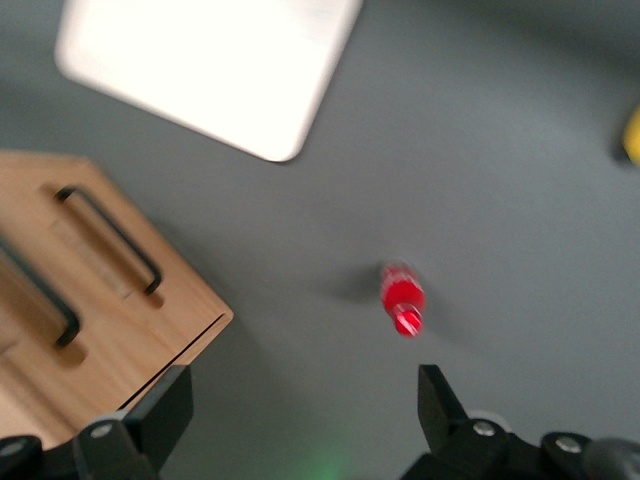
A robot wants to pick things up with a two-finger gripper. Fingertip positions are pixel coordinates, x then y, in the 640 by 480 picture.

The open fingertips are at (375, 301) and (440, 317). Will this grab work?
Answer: Yes

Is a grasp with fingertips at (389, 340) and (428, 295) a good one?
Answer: Yes

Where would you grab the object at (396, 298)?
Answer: [[375, 313], [436, 316]]

